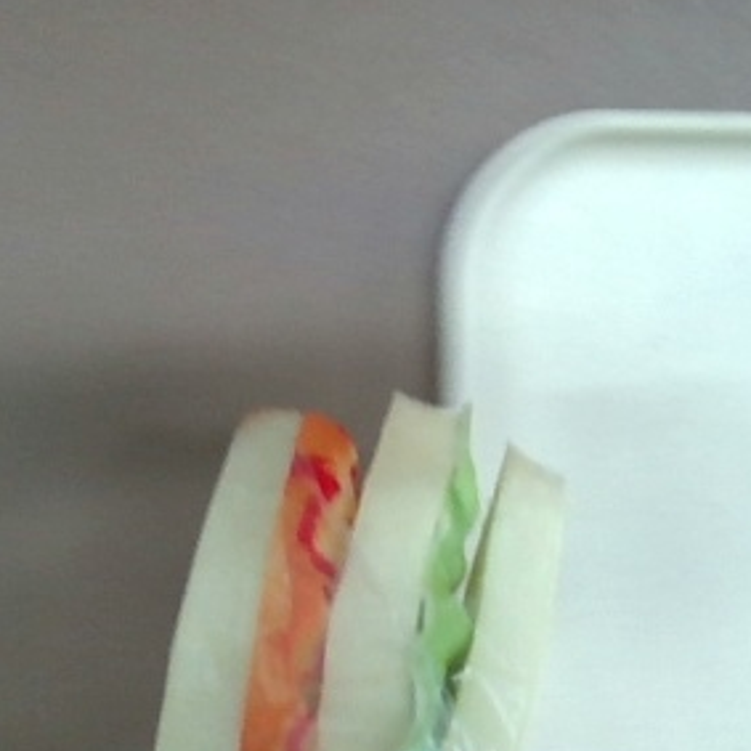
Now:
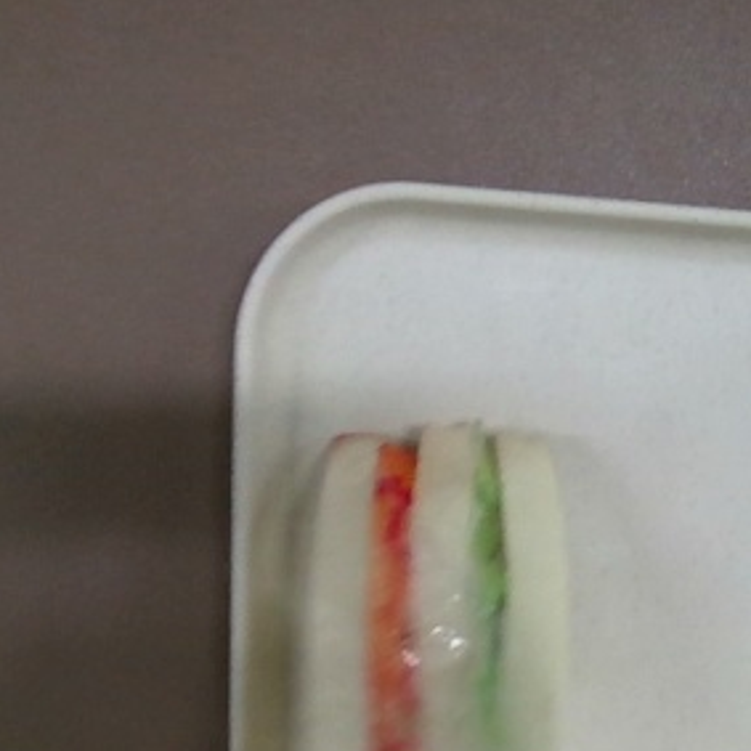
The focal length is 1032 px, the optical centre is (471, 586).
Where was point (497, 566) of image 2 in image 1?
moved
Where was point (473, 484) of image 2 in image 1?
moved
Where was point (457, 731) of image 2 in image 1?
moved
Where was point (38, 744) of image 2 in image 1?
hidden
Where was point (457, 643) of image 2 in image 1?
moved
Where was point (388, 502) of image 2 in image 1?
moved
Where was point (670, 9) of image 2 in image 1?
out of view
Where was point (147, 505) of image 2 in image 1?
hidden
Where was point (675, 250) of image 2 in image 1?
out of view
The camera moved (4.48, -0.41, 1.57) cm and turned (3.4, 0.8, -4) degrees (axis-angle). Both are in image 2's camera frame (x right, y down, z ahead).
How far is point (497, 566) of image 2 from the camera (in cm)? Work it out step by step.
In image 1: it moved, so can't triangulate
Depth by eye ≈ 16.6 cm
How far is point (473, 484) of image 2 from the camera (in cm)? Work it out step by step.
In image 1: it moved, so can't triangulate
Depth by eye ≈ 17.1 cm
